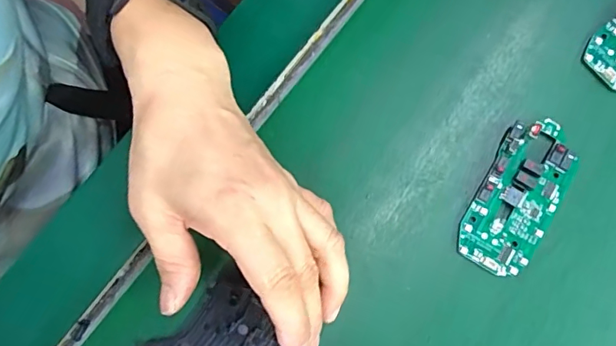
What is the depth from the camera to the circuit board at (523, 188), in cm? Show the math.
Edges: (556, 122), (481, 268)
True size across the view: about 9.8 cm
Size in the image = sqrt((556 - 481)^2 + (268 - 122)^2) = 164 px
Focal length: about 470 px
Distance = focal length * true size / size in the image = 470 * 9.8 / 164 = 28.1 cm
